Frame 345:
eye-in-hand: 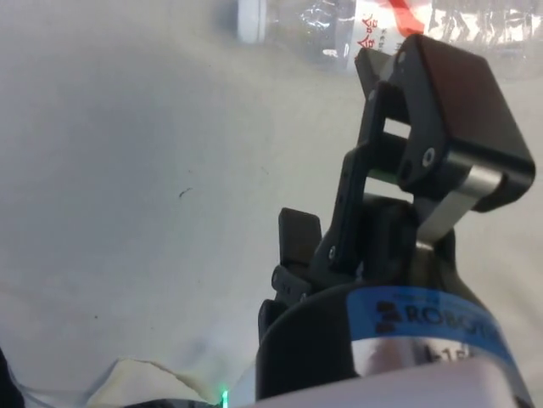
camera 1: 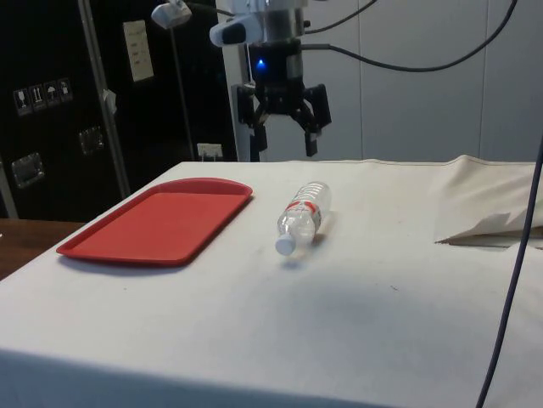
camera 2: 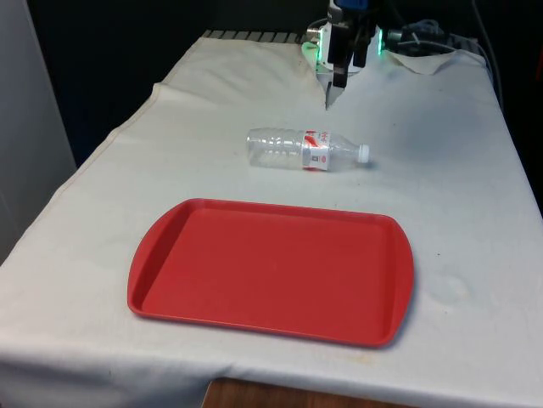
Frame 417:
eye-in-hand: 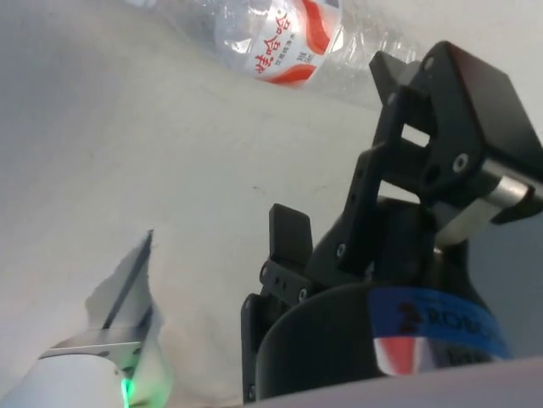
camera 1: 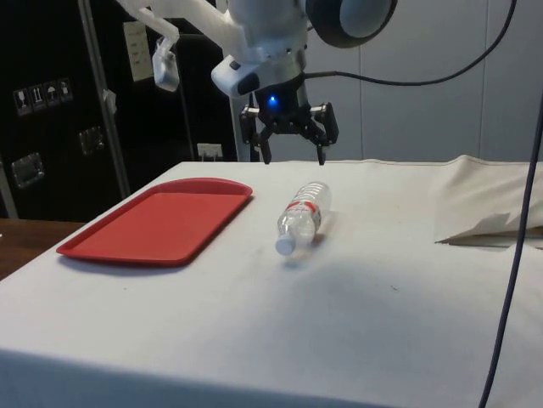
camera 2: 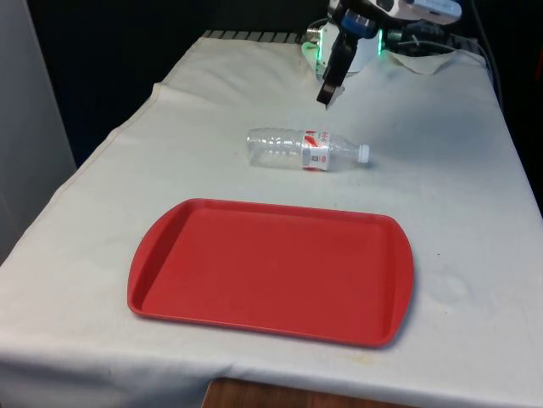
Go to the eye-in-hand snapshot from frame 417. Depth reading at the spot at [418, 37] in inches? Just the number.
16.3
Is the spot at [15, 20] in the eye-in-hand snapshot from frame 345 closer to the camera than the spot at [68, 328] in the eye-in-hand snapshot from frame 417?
yes
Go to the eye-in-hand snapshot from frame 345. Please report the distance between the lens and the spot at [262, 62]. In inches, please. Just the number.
15.8
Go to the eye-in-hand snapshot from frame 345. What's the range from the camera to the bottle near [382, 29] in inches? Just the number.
12.9
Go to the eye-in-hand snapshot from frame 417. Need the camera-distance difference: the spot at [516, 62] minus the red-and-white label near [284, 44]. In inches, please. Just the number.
7.1
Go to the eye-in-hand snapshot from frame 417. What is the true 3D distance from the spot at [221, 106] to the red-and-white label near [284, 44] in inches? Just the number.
4.2
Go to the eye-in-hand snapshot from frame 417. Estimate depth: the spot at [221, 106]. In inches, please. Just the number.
15.5
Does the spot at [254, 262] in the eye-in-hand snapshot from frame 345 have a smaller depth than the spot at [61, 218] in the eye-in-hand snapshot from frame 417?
no
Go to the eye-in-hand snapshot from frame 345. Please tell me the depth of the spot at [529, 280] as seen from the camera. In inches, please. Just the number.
23.7
